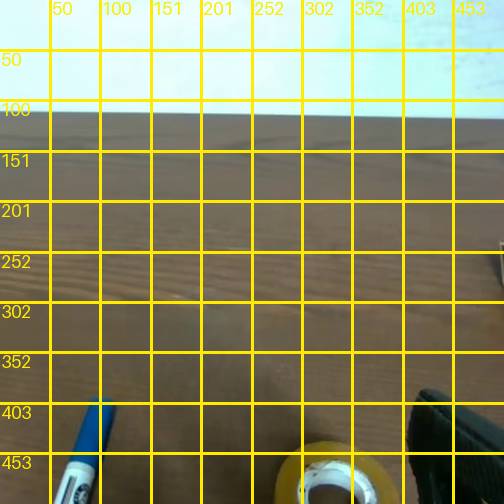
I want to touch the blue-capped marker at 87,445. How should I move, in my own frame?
Left: 0.052 metres, down: 0.122 metres, forward: 0.097 metres.
